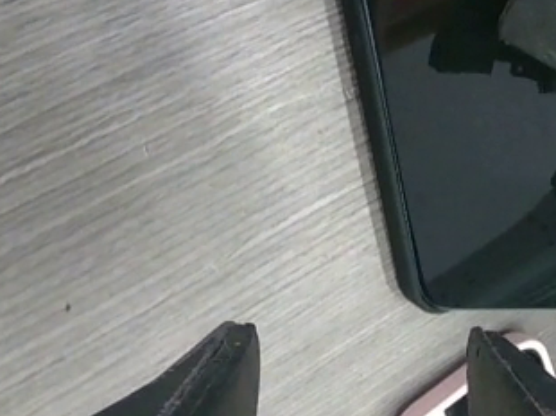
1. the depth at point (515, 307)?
0.272 metres
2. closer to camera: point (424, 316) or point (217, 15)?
Point (217, 15)
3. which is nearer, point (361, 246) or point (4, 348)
Point (4, 348)
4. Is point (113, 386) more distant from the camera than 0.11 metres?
Yep
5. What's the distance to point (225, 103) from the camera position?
0.220 metres
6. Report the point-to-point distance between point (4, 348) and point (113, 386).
0.034 metres
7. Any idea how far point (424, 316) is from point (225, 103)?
0.113 metres
